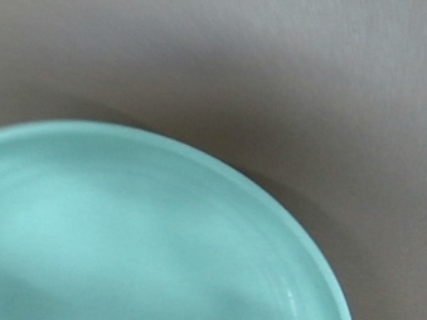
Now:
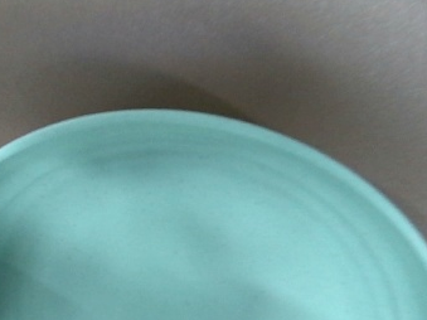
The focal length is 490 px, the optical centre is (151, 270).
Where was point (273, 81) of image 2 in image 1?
[169, 98]
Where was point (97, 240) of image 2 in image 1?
[33, 246]
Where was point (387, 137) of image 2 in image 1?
[272, 142]
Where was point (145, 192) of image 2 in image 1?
[69, 200]
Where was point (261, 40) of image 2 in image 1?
[154, 65]
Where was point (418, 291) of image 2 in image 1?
[311, 277]
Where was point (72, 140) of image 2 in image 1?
out of view
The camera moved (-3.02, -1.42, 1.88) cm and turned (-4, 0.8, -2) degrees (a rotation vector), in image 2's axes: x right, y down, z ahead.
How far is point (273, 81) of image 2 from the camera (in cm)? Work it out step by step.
Match in image 1: (169, 98)
Lens distortion: small
With the camera's turn undone = (169, 98) rotated by (4, -0.8, 2) degrees = (169, 59)
Shift in x = 169 - 273 = -104 px
Pixels from centre = 169 - 151 = 18 px
Depth = (focal length · move right - pixels from centre · move ahead) / shift = (490 · (-3.02) - 18 · 1.88) / (-104) = (-1479.8 - 33.84) / (-104) = -1513.64 / (-104) = 14.6 cm
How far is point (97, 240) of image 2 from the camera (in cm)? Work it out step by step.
Match in image 1: (33, 246)
Lens distortion: small
With the camera's turn undone = (33, 246) rotated by (4, -0.8, 2) degrees = (27, 207)
Shift in x = 27 - 97 = -70 px
Pixels from centre = 27 - 151 = -124 px
Depth = (focal length · move right - pixels from centre · move ahead) / shift = (490 · (-3.02) - (-124) · 1.88) / (-70) = (-1479.8 - (-233.12)) / (-70) = -1246.68 / (-70) = 17.8 cm
